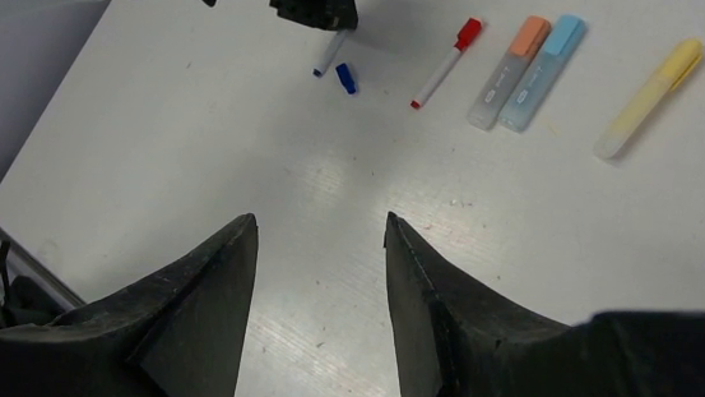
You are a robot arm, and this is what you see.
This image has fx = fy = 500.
Project the centers of the stubby light-blue-capped pen at (569, 33) and the yellow pen at (687, 54) onto the image's horizontal axis. Which end of the resulting interval, right or left, comes from the yellow pen at (687, 54)? Answer: Right.
Suppose the stubby light-blue-capped pen at (569, 33) gets towed away from the yellow pen at (687, 54). Which side of the stubby light-blue-capped pen at (569, 33) is at the back, right or left? Answer: Right.
